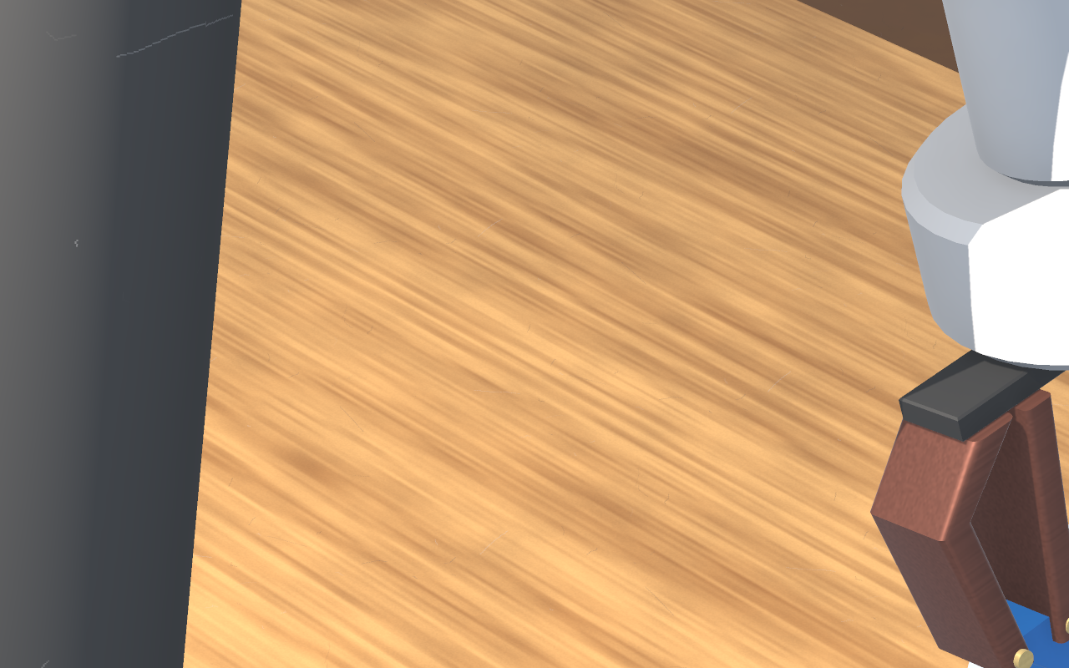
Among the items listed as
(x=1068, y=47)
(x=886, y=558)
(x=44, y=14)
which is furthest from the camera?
(x=886, y=558)

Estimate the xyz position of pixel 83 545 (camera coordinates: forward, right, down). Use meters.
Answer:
(0.687, -0.085, 0.040)

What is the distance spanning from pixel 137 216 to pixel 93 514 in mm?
64

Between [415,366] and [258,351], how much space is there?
5.9 centimetres

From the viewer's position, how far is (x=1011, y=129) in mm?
745

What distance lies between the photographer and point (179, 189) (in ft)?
2.16

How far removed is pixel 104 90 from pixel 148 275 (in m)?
0.04

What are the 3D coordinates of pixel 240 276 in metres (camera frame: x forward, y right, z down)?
(1.404, -0.114, -0.022)

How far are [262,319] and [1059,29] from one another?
68.5 cm

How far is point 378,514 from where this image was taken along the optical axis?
127.2 centimetres

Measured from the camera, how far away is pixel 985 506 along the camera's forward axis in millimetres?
780

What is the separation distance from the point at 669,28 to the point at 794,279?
0.21m

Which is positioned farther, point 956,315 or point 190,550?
point 956,315

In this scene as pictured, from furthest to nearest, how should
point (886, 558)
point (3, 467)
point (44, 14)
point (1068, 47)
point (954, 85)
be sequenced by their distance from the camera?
point (954, 85) > point (886, 558) > point (1068, 47) > point (3, 467) > point (44, 14)

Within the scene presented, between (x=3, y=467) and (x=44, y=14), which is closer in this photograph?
(x=44, y=14)

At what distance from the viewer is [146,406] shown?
0.68 meters

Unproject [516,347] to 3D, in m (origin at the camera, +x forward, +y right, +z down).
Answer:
(1.368, -0.007, 0.005)

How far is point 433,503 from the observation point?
1280 millimetres

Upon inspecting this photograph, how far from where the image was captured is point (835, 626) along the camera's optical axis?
1227mm

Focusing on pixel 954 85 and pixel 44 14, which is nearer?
pixel 44 14

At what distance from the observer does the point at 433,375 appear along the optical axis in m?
1.35

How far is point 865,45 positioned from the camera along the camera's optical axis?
1.59 meters

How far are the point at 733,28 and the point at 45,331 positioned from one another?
0.96 metres
